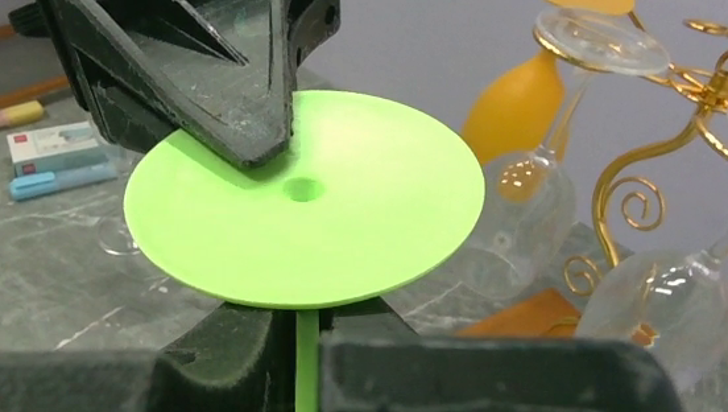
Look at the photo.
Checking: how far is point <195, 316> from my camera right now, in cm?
53.8 centimetres
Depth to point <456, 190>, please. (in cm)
12.0 centimetres
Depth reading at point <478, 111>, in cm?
44.9 centimetres
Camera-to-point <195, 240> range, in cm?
10.8 centimetres
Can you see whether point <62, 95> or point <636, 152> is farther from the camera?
point <62, 95>
